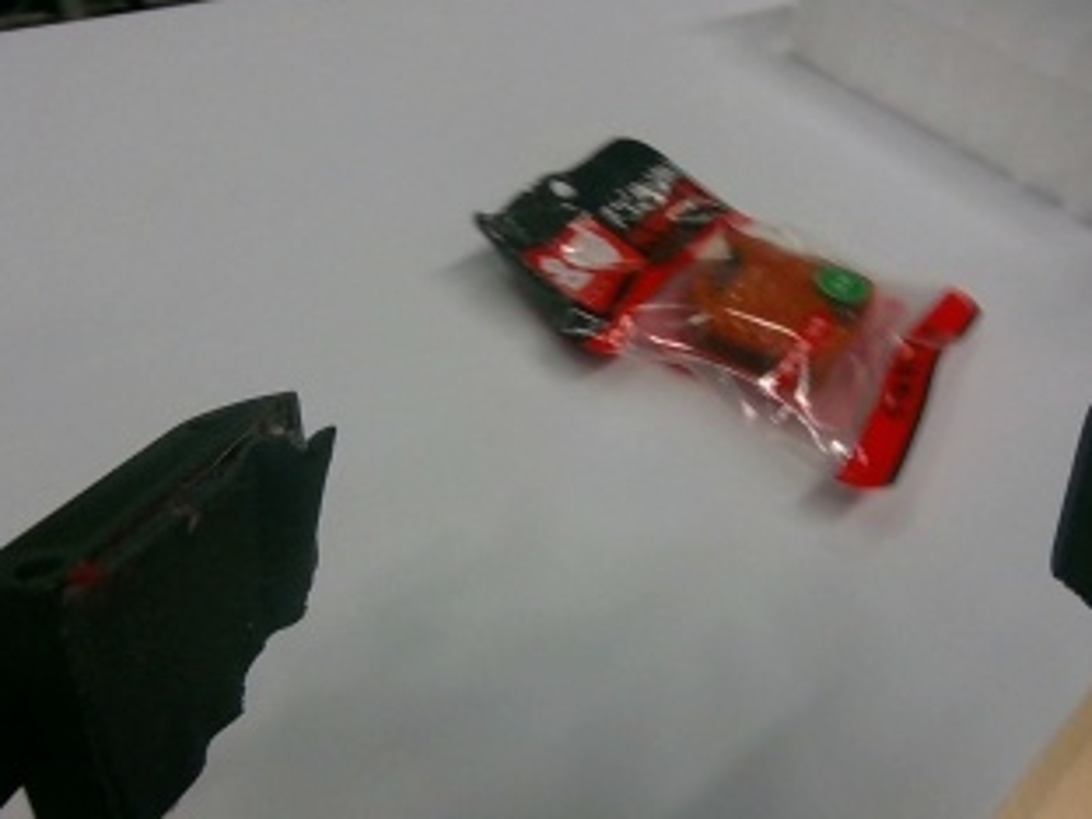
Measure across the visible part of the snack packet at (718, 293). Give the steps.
True span ≈ 15.1 cm
Edges: (522, 193), (927, 400)
Span in the image = √((927 - 522)² + (400 - 193)²) = 455 px
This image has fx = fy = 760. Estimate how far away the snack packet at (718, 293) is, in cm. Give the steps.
Distance from the camera = focal length · true span / span in the image = 760 · 15.1 / 455 = 25.2 cm
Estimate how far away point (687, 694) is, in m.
0.18
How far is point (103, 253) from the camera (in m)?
0.26
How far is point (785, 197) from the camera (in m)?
0.33
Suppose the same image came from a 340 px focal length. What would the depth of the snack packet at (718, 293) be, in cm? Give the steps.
Distance from the camera = focal length · true span / span in the image = 340 · 15.1 / 455 = 11.3 cm
